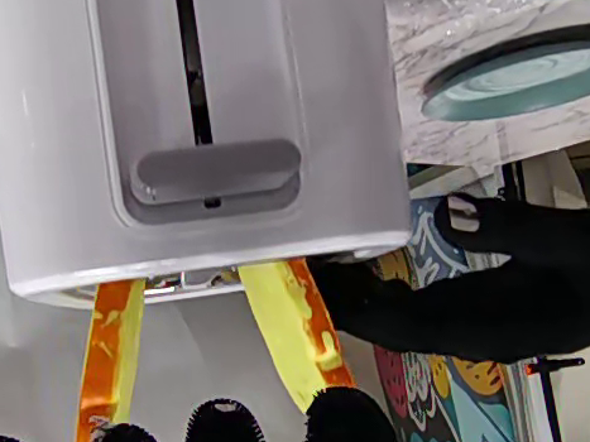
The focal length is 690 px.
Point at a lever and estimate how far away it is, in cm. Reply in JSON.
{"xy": [214, 171], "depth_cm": 18.4}
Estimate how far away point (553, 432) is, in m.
1.361
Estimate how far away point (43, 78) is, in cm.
19.6
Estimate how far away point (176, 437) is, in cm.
93.1
